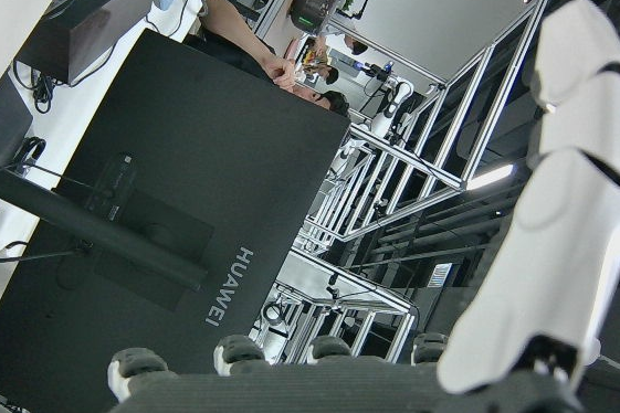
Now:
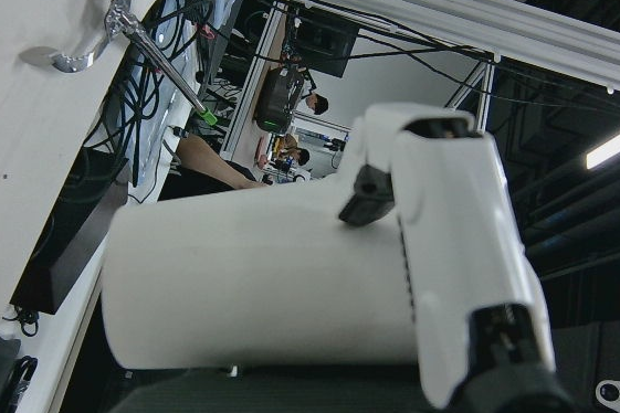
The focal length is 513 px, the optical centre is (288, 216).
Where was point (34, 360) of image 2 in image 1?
[43, 142]
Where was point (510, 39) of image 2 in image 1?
out of view
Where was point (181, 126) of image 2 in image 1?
out of view
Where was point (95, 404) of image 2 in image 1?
[94, 179]
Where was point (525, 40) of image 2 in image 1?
out of view
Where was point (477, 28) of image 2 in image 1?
out of view
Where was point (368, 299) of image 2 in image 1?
out of view
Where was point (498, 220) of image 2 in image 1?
moved
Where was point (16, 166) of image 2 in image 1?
out of view
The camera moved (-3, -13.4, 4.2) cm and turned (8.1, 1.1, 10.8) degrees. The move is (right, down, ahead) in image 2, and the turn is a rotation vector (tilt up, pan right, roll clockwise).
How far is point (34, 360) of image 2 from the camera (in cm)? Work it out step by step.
In image 1: (43, 142)
Lens distortion: small
Corrected for the turn = (43, 142) rotated by (-8.1, -1.1, -10.8) degrees = (29, 263)
Shift in y = 263 - 360 = -97 px
Pixels from centre = 263 - 216 = 47 px
Depth = (focal length · move down - pixels from centre · move ahead) / shift = (513 · (-13.4) - 47 · 4.2) / (-97) = (-6874.2 - 197.4) / (-97) = -7071.6 / (-97) = 72.9 cm
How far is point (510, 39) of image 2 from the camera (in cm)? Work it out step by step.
In image 1: out of view, so can't triangulate
Depth by eye ≈ 60.0 cm
